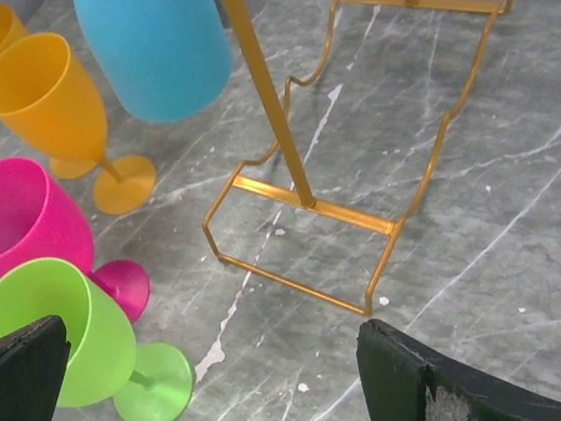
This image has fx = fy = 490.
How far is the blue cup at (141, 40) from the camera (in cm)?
27.9
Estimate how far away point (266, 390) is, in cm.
39.1
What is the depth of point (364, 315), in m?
0.391
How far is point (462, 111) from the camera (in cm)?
44.4
